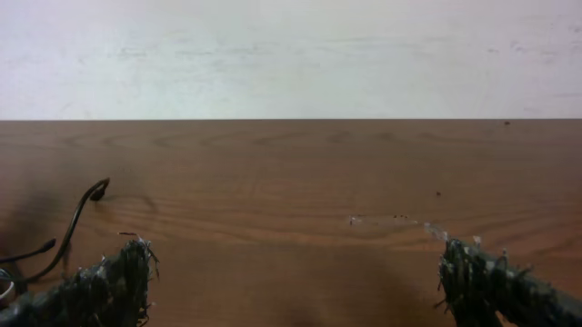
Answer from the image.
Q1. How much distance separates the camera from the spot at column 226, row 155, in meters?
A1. Approximately 0.490 m.

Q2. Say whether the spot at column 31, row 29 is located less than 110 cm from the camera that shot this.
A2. yes

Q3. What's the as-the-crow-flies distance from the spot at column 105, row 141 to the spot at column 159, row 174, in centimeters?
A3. roughly 20.0 cm

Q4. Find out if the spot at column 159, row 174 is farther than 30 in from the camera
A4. no

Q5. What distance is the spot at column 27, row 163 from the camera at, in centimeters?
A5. It's about 50.3 cm away.

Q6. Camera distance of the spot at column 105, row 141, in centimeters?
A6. It's roughly 56.4 cm from the lens.

